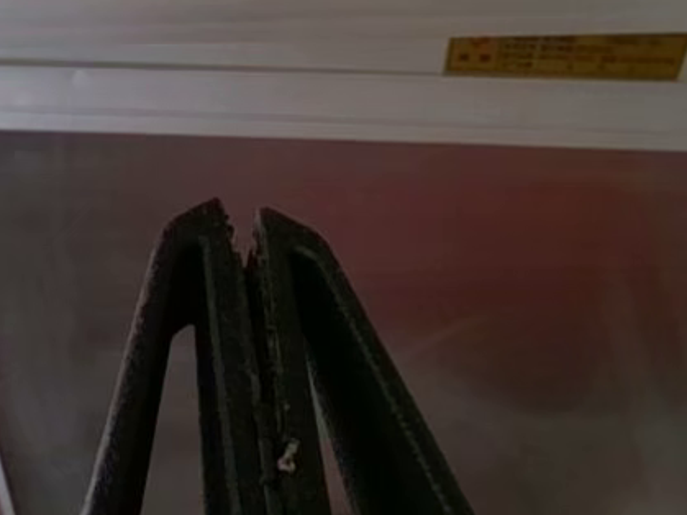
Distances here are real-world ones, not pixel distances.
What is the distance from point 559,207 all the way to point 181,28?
0.183 metres

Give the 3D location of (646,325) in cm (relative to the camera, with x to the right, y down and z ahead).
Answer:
(14.2, 3.3, 54.7)

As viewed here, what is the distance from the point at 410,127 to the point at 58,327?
225 millimetres

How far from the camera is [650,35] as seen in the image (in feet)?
1.391

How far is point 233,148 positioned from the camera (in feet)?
1.539

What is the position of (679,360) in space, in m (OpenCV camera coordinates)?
(0.162, 0.051, 0.566)

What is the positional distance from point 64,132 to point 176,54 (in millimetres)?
69

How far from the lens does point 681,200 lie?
48.9 cm

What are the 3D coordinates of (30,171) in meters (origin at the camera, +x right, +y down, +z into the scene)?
(-0.144, -0.040, 0.482)

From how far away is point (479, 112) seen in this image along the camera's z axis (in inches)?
17.68

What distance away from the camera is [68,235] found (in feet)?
1.680

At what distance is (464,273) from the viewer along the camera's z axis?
0.522 meters

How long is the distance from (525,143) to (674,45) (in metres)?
0.066

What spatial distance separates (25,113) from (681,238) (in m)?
0.292

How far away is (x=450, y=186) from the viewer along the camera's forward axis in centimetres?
48.4

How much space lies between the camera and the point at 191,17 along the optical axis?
420 mm

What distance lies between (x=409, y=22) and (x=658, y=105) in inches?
4.07

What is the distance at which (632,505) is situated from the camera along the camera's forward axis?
0.661 metres
